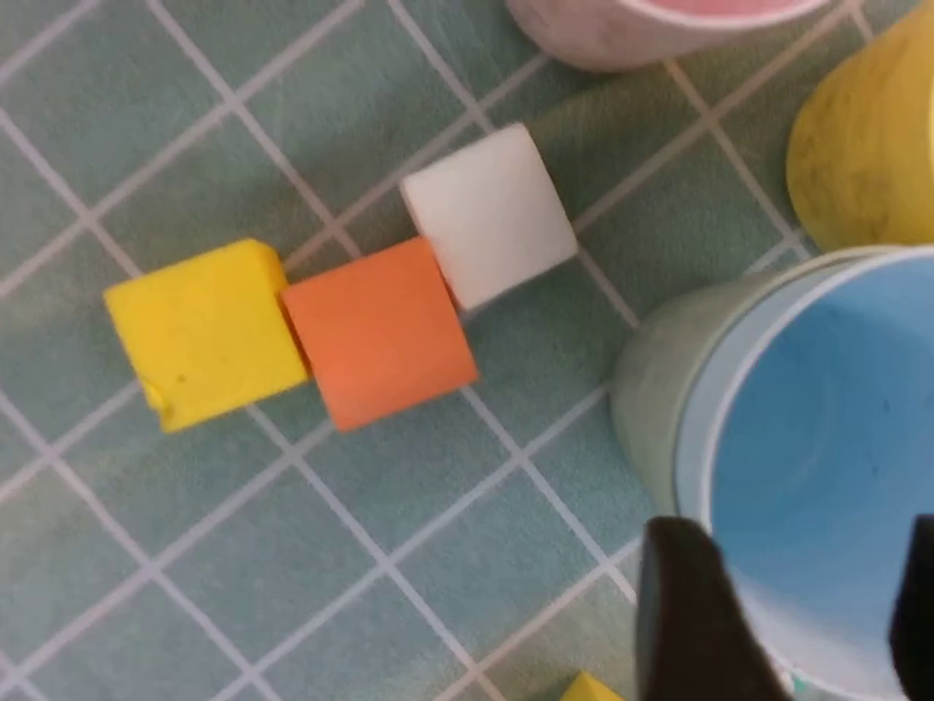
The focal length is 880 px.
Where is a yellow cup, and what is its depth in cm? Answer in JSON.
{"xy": [861, 149], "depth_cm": 19.3}
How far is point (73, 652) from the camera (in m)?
0.244
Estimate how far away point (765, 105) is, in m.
0.248
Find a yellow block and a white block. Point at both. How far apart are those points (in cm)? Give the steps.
Yellow block: at (202, 329), depth ≈ 20.4 cm
White block: at (488, 211), depth ≈ 21.4 cm
Offset across the image ≈ 7.2 cm
Depth offset = 21.4 − 20.4 = 1.0 cm
Total distance = √(offset across the image² + depth offset²) = √(7.2² + 1.0²) = 7.3 cm
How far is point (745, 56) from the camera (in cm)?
24.6
